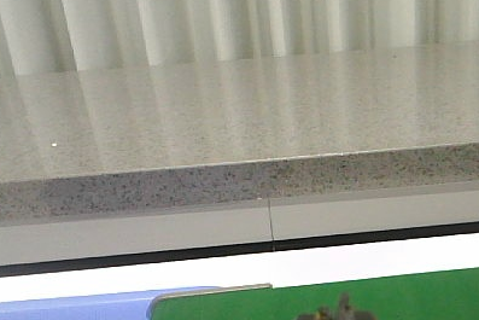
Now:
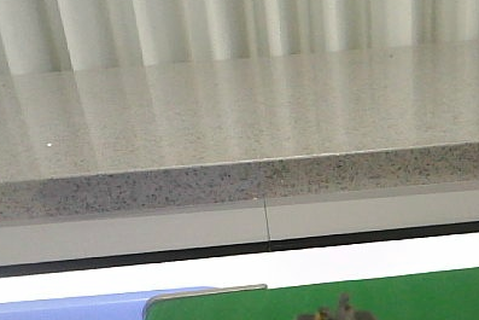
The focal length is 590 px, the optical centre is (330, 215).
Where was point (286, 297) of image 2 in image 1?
[290, 297]
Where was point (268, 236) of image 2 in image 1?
[272, 235]
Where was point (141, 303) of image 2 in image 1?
[146, 302]
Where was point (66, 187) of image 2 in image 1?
[71, 187]
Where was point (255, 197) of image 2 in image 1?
[259, 197]
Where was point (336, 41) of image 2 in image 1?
[339, 42]
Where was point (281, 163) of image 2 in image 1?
[285, 163]
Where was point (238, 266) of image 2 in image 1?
[241, 265]
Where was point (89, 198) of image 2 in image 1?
[94, 198]
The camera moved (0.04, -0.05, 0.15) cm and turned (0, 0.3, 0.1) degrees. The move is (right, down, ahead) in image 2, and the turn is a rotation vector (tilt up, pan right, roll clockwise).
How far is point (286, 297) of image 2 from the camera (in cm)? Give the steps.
Same point in image 1: (290, 297)
Lens distortion: small
Without the rotation = (290, 297) rotated by (0, -0.3, -0.1) degrees = (287, 297)
Parallax in x = 287 - 286 = 1 px, too small to triangulate
Estimated depth: about 37.0 cm
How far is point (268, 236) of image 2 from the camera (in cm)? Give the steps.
Same point in image 1: (272, 235)
Lens distortion: small
Without the rotation = (272, 235) rotated by (0, -0.3, -0.1) degrees = (269, 235)
Parallax in x = 269 - 268 = 1 px, too small to triangulate
Estimated depth: about 57.7 cm
